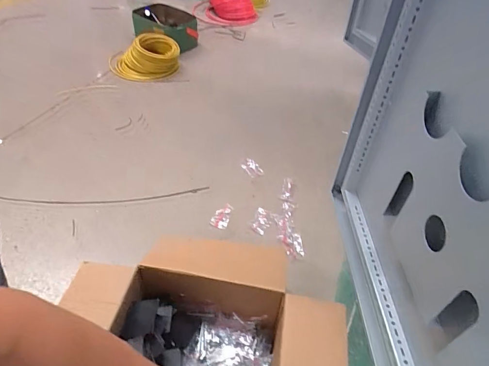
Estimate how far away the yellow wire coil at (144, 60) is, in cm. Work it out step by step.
Opposite edges: (109, 61), (179, 61)
True size ≈ 31.0 cm
Size in pixels = 179 - 109 = 70 px
Focal length ≈ 340 px
Depth = focal length * true size / size in pixels = 340 * 31.0 / 70 = 150.6 cm
